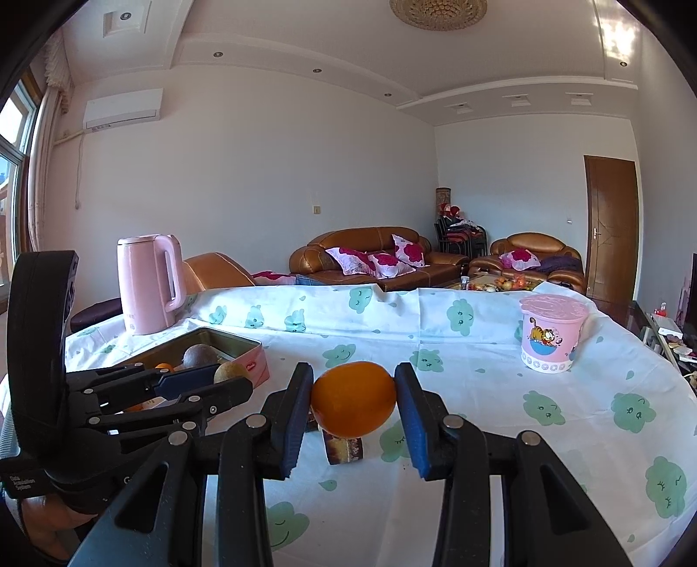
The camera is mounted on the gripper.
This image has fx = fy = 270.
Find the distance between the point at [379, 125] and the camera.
320.5 cm.

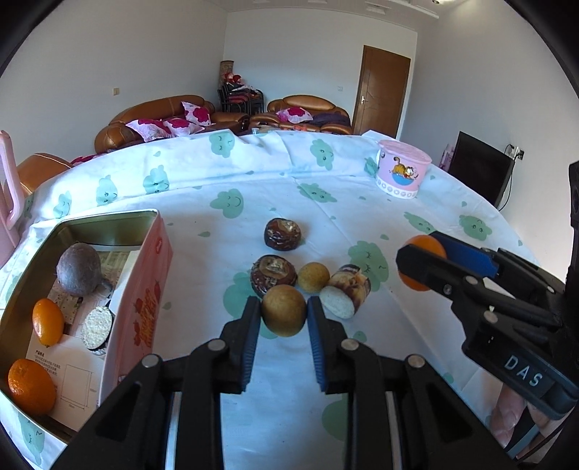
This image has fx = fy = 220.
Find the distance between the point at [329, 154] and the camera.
37.1 cm.

